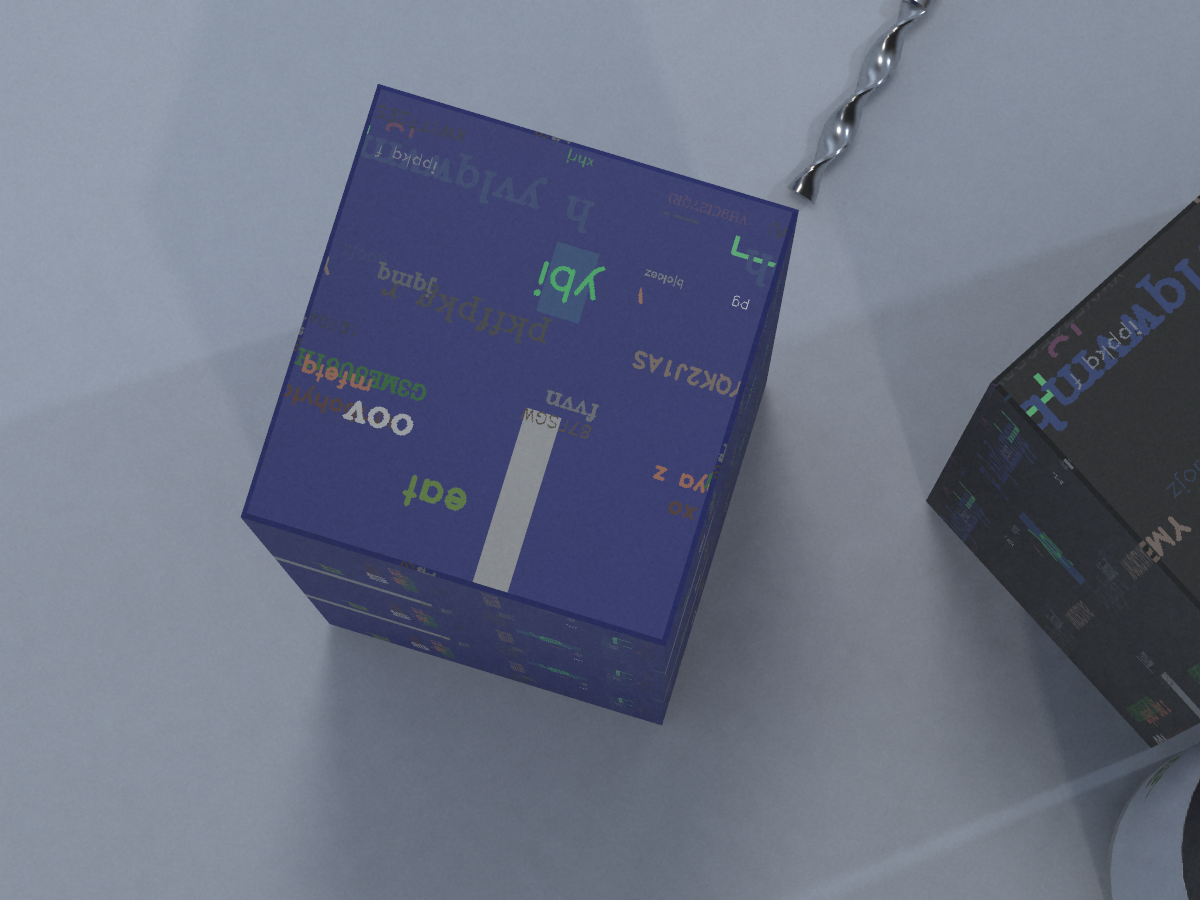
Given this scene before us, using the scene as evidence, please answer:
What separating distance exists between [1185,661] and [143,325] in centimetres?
23.3

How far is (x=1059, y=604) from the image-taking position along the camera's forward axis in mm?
842

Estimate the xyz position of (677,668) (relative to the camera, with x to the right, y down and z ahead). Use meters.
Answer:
(0.014, 0.041, 0.864)

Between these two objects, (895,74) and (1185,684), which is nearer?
(1185,684)

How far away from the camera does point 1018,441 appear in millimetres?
742

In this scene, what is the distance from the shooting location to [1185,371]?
0.721 metres

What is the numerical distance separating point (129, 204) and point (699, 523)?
0.239 meters

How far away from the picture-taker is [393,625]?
835mm

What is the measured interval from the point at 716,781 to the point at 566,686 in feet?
0.146

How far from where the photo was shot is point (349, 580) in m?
0.757

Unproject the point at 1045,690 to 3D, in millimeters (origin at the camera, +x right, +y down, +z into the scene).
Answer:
(85, 46, 887)

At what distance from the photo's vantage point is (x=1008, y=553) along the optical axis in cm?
84.9

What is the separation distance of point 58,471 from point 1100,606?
0.213m

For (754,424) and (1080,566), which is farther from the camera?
(754,424)

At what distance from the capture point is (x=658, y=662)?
72.8 centimetres

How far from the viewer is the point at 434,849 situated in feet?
2.902

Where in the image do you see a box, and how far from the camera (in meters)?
[521,401], 0.696 meters

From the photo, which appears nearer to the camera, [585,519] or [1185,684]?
[585,519]
